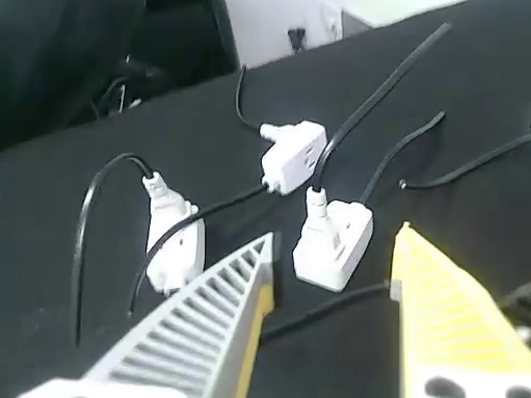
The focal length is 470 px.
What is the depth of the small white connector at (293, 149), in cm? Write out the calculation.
Real size ≈ 4.5 cm
Edges: (293, 125), (295, 189)
Apparent size = √((295 - 293)² + (189 - 125)²) = 64 px
Depth = focal length × real size / apparent size = 470 × 4.5 / 64 = 33.0 cm
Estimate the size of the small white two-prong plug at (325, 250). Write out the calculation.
Real size ≈ 5.1 cm
Edges: (314, 284), (343, 202)
Apparent size = √((343 - 314)² + (284 - 202)²) = 87 px
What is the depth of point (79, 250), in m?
0.20
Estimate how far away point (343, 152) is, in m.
0.34
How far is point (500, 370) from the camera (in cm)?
7.9
